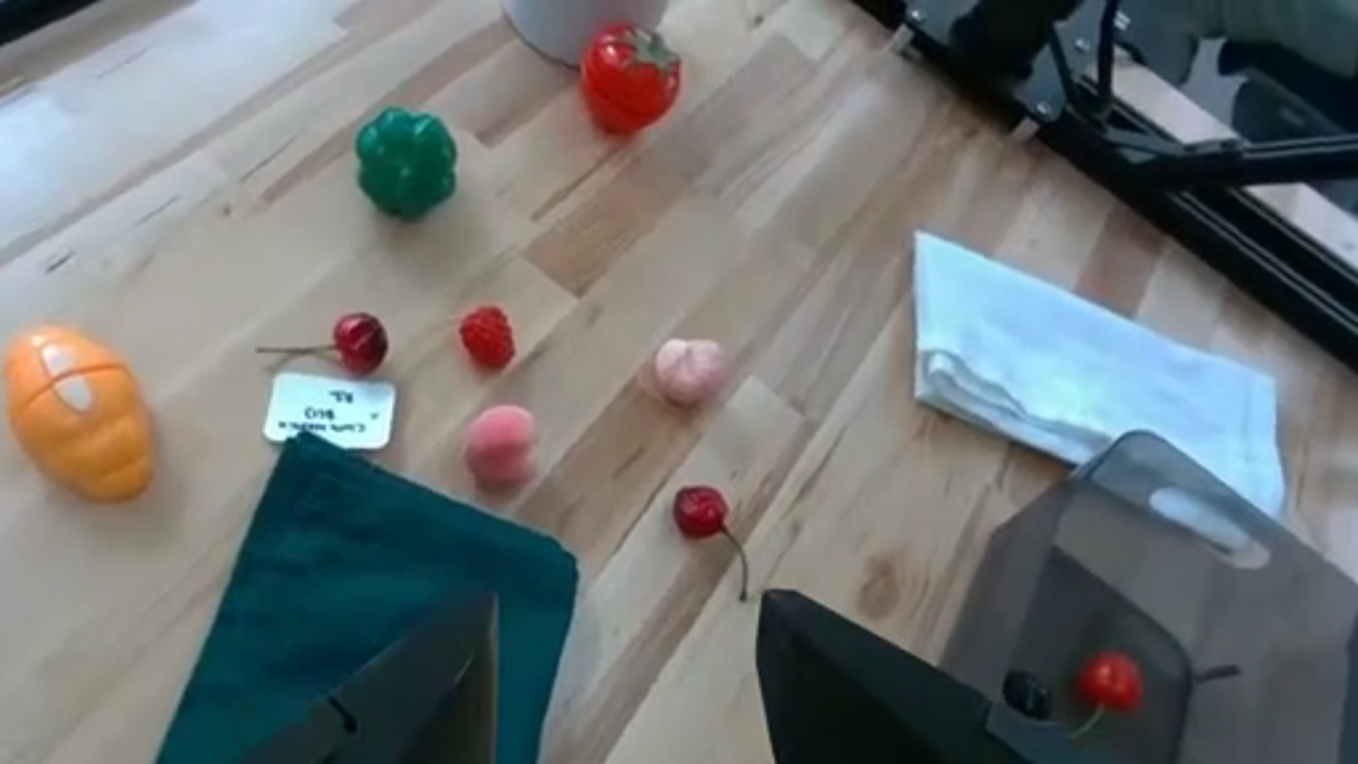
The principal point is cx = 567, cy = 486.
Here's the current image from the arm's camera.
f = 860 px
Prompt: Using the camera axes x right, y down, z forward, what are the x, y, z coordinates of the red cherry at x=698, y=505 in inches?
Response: (2.3, 0.3, 14.8)

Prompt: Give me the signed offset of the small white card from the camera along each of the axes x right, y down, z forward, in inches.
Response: (-3.7, -1.2, 14.1)

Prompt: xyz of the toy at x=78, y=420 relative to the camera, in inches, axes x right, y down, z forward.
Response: (-6.7, -0.9, 11.7)

